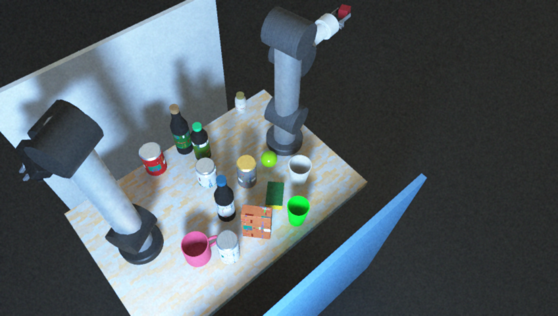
<question>i need the depth for the box at 256,221
(in centimeters)</question>
<answer>122 centimetres</answer>
<question>Need to know the nearer one: the can at 228,246 or the bottle at 200,141.</question>
<answer>The can</answer>
<question>Tell me the distance between the camera and the mug at 197,247. (in centimeters)</question>
<answer>130 centimetres</answer>
